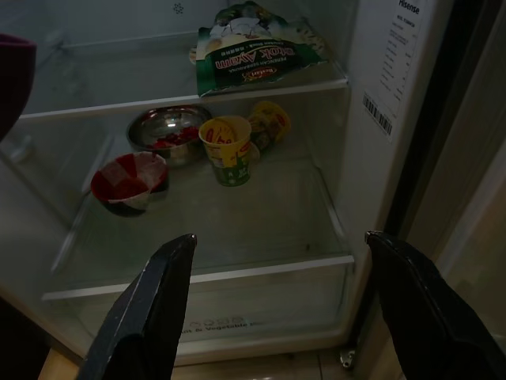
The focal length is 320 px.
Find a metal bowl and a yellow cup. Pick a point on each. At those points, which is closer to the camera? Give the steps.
Metal bowl: pixel (156, 123), depth ≈ 64.1 cm
Yellow cup: pixel (229, 158), depth ≈ 51.5 cm
Depths: 51.5 < 64.1
Answer: yellow cup
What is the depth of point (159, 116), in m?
0.644
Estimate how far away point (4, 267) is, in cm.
39.6
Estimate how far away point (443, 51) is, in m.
0.227
